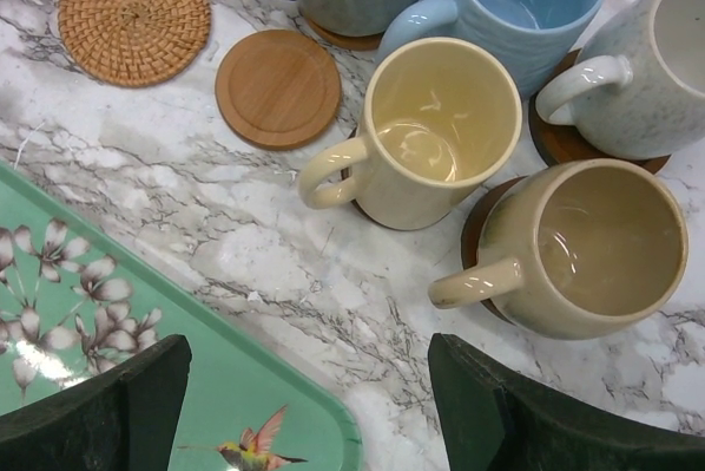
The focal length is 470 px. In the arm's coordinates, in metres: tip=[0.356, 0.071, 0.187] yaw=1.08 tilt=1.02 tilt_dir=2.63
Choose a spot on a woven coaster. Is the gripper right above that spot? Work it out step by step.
Woven coaster: pixel (127, 41)
Spot straight below the gripper: (304, 347)
Error right in the picture ≈ -0.128 m
Error up in the picture ≈ 0.218 m
Picture right, in the arm's axes = (cos(yaw), sin(yaw)) = (cos(1.08), sin(1.08)) = (0.471, 0.882)
Picture up, in the arm's axes = (-sin(yaw), cos(yaw)) = (-0.882, 0.471)
Move = error right * picture right + error up * picture up = -0.128 * (0.471, 0.882) + 0.218 * (-0.882, 0.471) = (-0.253, -0.010) m
Target = tip + move = (0.356, 0.071) + (-0.253, -0.010) = (0.103, 0.061) m
Distance to move = sqrt((-0.253)^2 + (-0.010)^2) = 0.253 m
Lined up (within 0.02 m)? 0.253 >= 0.02, so no
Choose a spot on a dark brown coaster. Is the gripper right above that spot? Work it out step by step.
Dark brown coaster: pixel (559, 144)
Spot straight below the gripper: (304, 347)
Error right in the picture ≈ 0.181 m
Error up in the picture ≈ 0.141 m
Picture right, in the arm's axes = (cos(yaw), sin(yaw)) = (cos(1.08), sin(1.08)) = (0.471, 0.882)
Picture up, in the arm's axes = (-sin(yaw), cos(yaw)) = (-0.882, 0.471)
Move = error right * picture right + error up * picture up = 0.181 * (0.471, 0.882) + 0.141 * (-0.882, 0.471) = (-0.039, 0.226) m
Target = tip + move = (0.356, 0.071) + (-0.039, 0.226) = (0.317, 0.297) m
Distance to move = sqrt((-0.039)^2 + 0.226^2) = 0.229 m
Lined up (within 0.02 m)? 0.229 >= 0.02, so no
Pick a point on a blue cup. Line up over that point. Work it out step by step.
Blue cup: pixel (528, 34)
Spot straight below the gripper: (304, 347)
Error right in the picture ≈ 0.122 m
Error up in the picture ≈ 0.167 m
Picture right, in the arm's axes = (cos(yaw), sin(yaw)) = (cos(1.08), sin(1.08)) = (0.471, 0.882)
Picture up, in the arm's axes = (-sin(yaw), cos(yaw)) = (-0.882, 0.471)
Move = error right * picture right + error up * picture up = 0.122 * (0.471, 0.882) + 0.167 * (-0.882, 0.471) = (-0.090, 0.186) m
Target = tip + move = (0.356, 0.071) + (-0.090, 0.186) = (0.266, 0.257) m
Distance to move = sqrt((-0.090)^2 + 0.186^2) = 0.207 m
Lined up before the move (within 0.02 m)? 0.207 >= 0.02, so no
